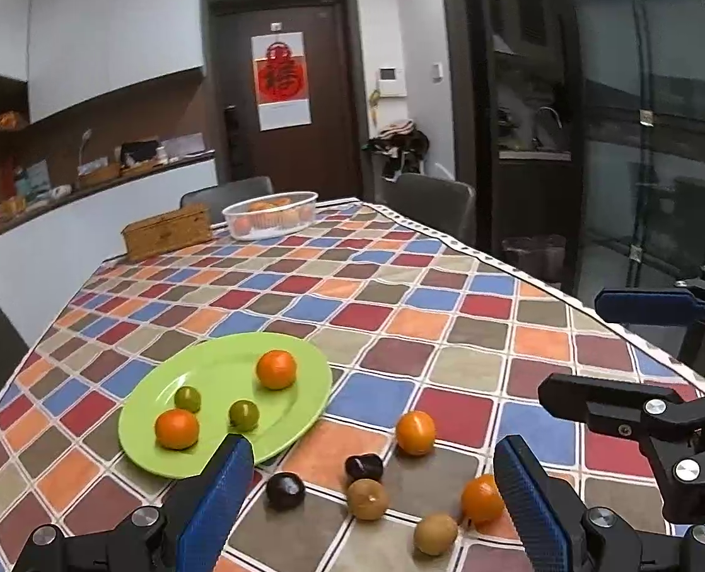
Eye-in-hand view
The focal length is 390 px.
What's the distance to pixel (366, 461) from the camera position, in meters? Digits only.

0.249

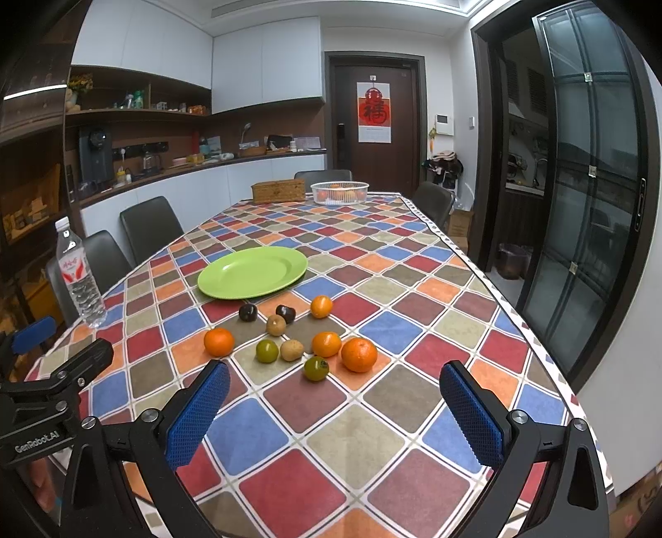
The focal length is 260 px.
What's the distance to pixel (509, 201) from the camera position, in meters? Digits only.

1.755

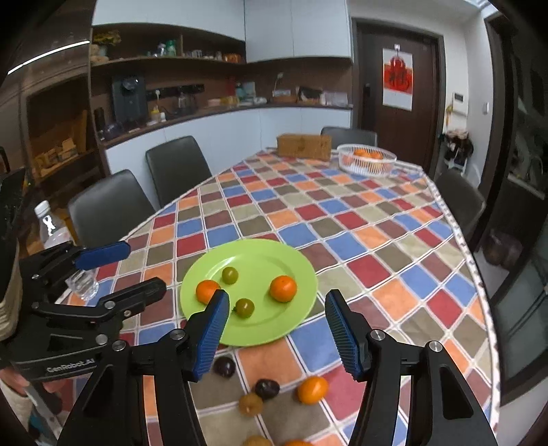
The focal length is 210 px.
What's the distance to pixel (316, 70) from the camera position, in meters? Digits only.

1.614

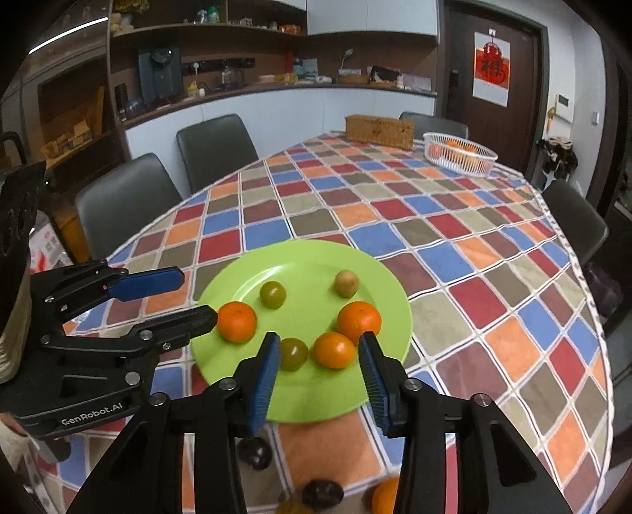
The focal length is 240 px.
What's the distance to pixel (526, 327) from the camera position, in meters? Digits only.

0.216

